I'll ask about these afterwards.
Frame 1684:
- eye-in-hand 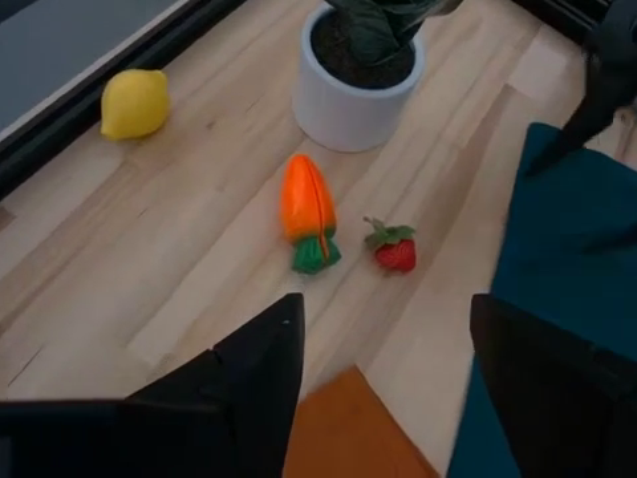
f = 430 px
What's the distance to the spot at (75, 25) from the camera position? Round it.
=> 0.44 m.
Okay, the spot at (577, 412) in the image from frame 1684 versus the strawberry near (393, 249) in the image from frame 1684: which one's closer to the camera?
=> The spot at (577, 412) in the image from frame 1684.
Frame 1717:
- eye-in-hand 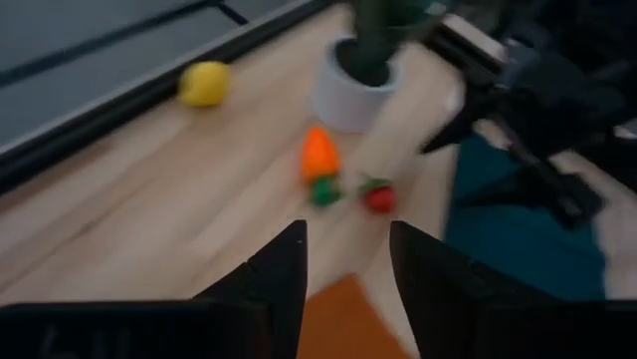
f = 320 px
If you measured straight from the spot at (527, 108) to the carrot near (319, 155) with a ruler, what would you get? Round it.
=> 0.20 m.
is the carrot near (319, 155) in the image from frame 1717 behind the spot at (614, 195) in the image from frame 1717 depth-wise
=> No.
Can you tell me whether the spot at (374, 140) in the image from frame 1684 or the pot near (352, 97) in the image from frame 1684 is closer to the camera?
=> The pot near (352, 97) in the image from frame 1684.
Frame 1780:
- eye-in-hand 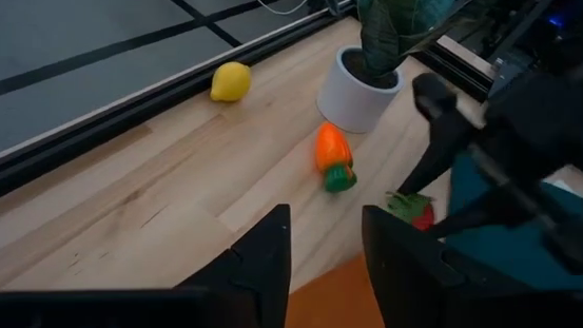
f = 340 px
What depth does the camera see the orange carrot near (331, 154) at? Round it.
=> 0.38 m.
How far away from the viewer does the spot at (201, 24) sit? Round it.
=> 1.99 m.
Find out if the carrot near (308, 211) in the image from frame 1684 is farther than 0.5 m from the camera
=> No.
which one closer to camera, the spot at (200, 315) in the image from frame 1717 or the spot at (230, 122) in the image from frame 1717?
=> The spot at (200, 315) in the image from frame 1717.
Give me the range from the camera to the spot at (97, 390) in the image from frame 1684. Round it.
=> 0.28 m.
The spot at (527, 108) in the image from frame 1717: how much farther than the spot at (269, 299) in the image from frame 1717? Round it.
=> 0.23 m.
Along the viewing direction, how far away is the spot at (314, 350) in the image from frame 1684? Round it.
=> 0.30 m.
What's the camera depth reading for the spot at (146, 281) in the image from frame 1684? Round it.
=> 0.30 m.
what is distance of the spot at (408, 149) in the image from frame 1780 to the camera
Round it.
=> 0.48 m.
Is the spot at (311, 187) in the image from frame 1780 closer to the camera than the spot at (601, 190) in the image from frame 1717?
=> Yes.
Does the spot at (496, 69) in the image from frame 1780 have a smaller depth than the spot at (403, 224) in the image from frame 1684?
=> No.
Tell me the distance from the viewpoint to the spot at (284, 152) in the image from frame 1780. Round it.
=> 0.40 m.
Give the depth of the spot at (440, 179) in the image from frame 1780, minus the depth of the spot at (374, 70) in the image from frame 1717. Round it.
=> 0.10 m.
